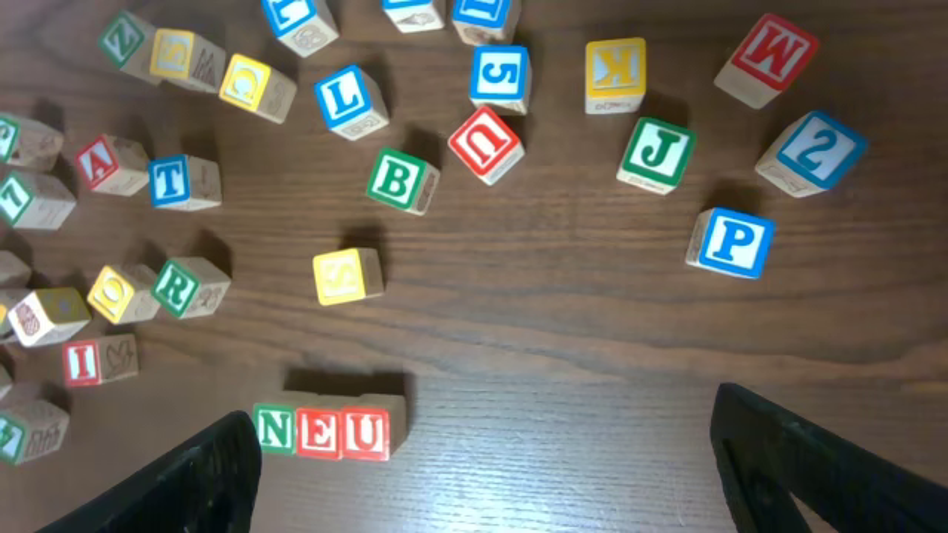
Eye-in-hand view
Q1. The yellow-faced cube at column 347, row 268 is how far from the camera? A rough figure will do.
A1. 284mm

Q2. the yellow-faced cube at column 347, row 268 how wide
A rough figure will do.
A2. 38mm

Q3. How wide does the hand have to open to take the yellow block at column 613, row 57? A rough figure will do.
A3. 29mm

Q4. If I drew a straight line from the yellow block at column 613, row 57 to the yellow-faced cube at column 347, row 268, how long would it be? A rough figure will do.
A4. 188mm

